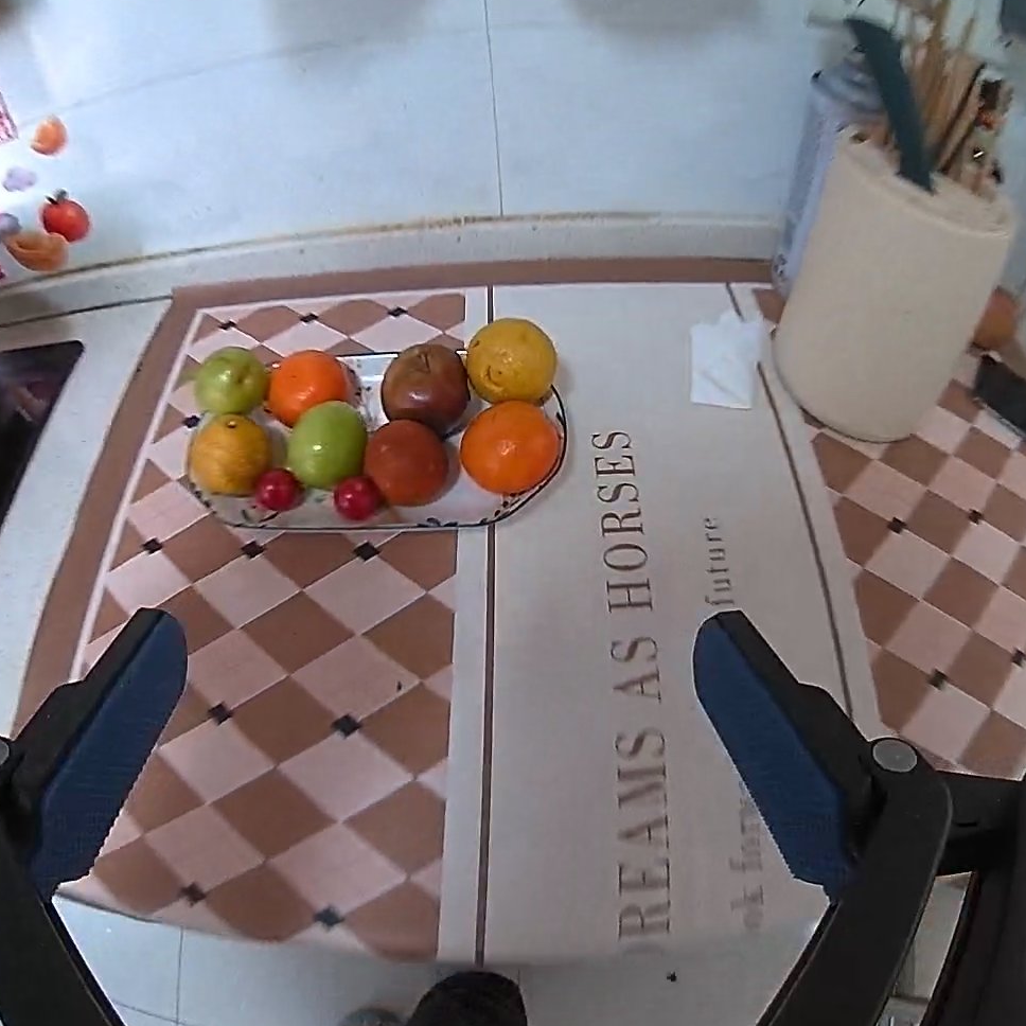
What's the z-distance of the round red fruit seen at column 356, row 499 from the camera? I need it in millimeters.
~417 mm.
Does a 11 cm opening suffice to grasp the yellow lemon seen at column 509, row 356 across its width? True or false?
True.
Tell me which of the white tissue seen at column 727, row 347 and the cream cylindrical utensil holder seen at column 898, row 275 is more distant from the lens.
The white tissue.
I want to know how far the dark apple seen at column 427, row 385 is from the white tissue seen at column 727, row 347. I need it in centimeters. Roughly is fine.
~24 cm.
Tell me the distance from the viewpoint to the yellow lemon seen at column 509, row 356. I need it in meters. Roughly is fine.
~0.43 m.
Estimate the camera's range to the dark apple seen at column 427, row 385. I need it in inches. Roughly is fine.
~17 in.
